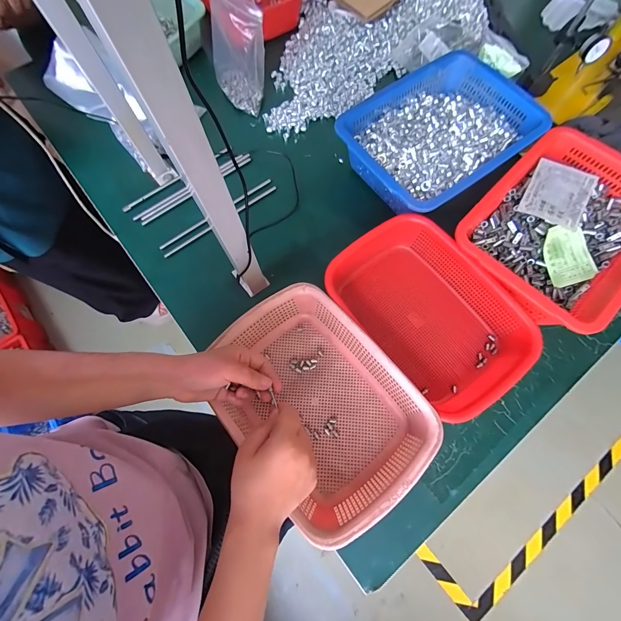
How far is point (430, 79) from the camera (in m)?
0.514
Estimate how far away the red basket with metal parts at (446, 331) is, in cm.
47.9
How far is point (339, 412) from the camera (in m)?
0.398
